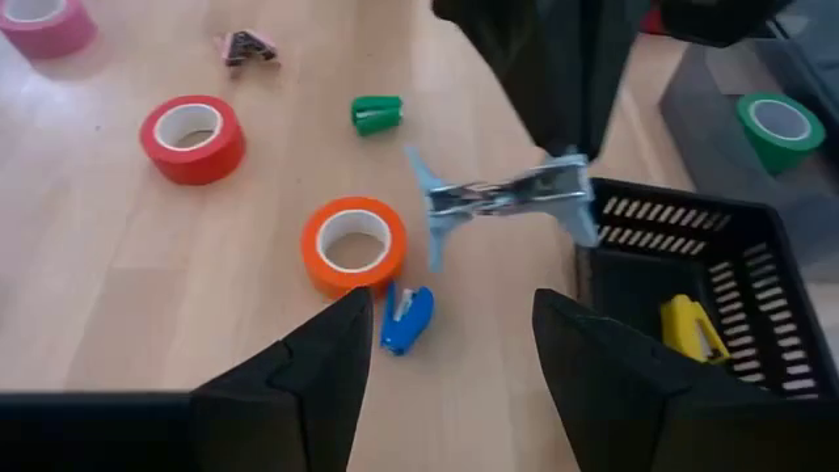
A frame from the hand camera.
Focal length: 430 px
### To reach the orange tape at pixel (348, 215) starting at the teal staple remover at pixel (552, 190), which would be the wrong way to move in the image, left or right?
right

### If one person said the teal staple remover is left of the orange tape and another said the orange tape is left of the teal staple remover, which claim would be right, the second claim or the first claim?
the second claim

